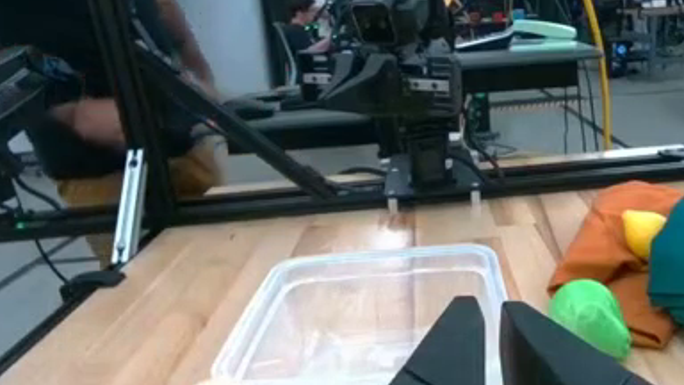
[request] Camera distance of the spot at pixel (29, 220) (cm)? Roughly is fine. Reply in plain English.
[reply] From where the picture was taken, the spot at pixel (29, 220) is about 85 cm away.
[request] Camera distance of the spot at pixel (618, 337) (cm)? Roughly is fine. Reply in plain English.
[reply] From where the picture was taken, the spot at pixel (618, 337) is about 37 cm away.
[request] Camera distance of the spot at pixel (195, 230) (cm)? Roughly is fine. Reply in plain English.
[reply] From where the picture was taken, the spot at pixel (195, 230) is about 78 cm away.
[request] Camera distance of the spot at pixel (114, 294) (cm)? Roughly is fine. Reply in plain English.
[reply] From where the picture was taken, the spot at pixel (114, 294) is about 61 cm away.
[request] Camera distance of the spot at pixel (675, 52) (cm)? Roughly is fine. Reply in plain English.
[reply] From where the picture was taken, the spot at pixel (675, 52) is about 517 cm away.
